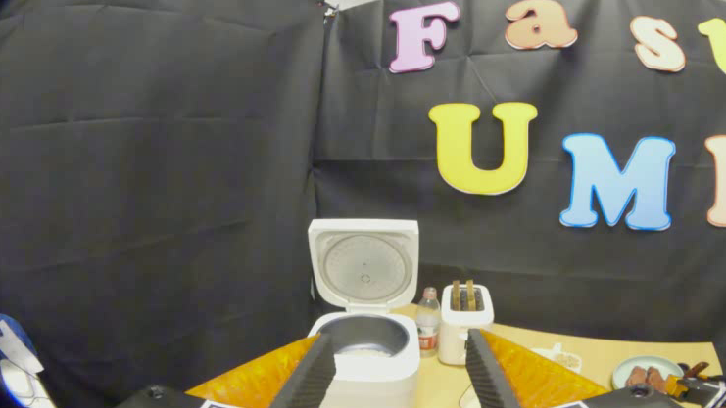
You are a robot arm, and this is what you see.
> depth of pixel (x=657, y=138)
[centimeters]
Estimated at 58.8 centimeters.
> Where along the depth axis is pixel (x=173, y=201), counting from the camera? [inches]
About 35.0 inches from the camera.
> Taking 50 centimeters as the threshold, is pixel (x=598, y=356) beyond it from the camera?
Yep.
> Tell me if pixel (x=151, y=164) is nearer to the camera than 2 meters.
Yep.
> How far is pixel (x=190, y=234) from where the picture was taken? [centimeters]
About 93.7 centimeters from the camera.
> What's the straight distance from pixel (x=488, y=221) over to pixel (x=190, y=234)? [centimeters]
The distance is about 100.1 centimeters.
